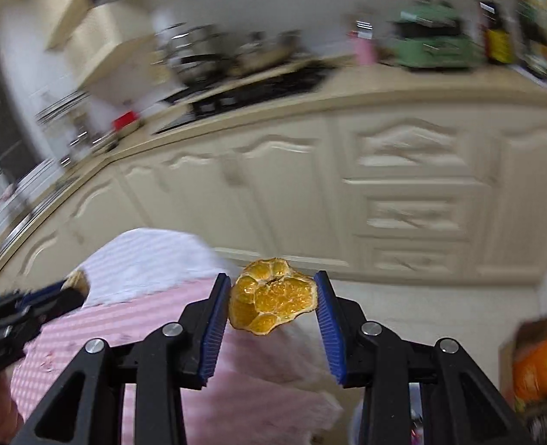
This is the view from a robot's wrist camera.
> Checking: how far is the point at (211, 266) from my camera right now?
The distance from the camera to the point at (211, 266) is 38.1 cm.
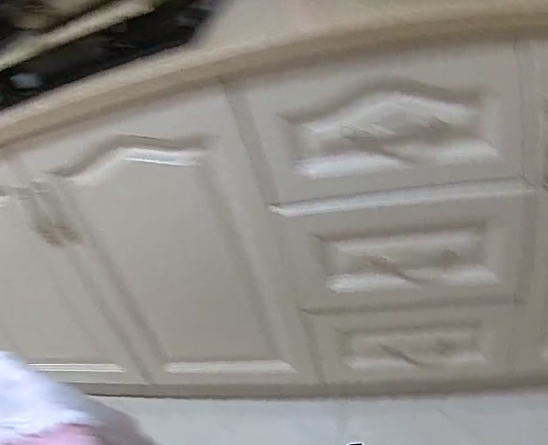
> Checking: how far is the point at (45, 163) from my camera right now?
The distance from the camera to the point at (45, 163) is 80.8 cm.
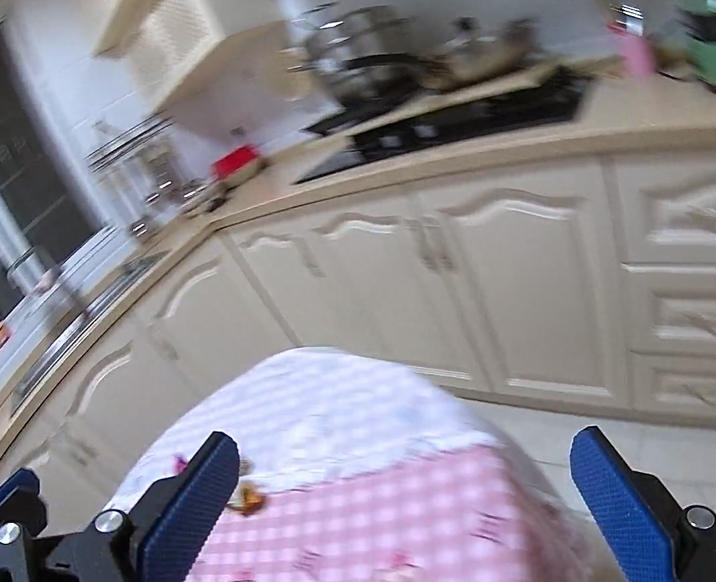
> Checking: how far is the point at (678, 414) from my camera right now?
The distance from the camera to the point at (678, 414) is 75.9 cm.
